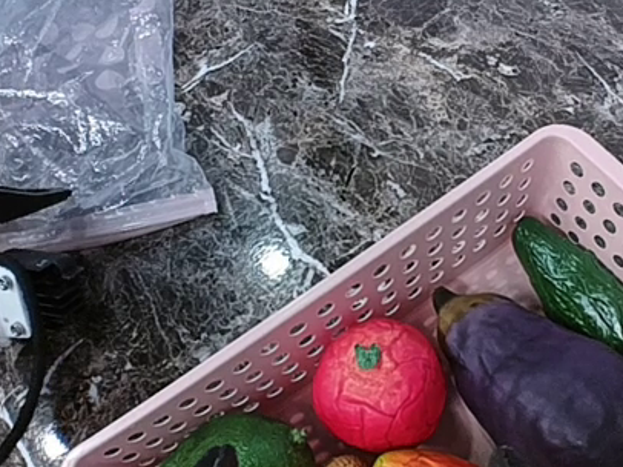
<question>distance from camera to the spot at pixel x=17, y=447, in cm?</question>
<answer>29.8 centimeters from the camera.</answer>
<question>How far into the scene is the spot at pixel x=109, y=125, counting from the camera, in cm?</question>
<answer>Somewhere near 41.0 centimeters.</answer>
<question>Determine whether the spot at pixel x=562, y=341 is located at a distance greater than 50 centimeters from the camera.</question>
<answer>No.</answer>
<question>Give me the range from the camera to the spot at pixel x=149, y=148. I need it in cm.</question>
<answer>It's about 38.9 centimeters away.</answer>
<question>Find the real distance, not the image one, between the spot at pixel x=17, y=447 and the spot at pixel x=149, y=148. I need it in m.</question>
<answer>It comes to 0.239 meters.</answer>
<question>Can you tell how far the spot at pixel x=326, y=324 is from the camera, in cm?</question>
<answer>Approximately 23.5 centimeters.</answer>
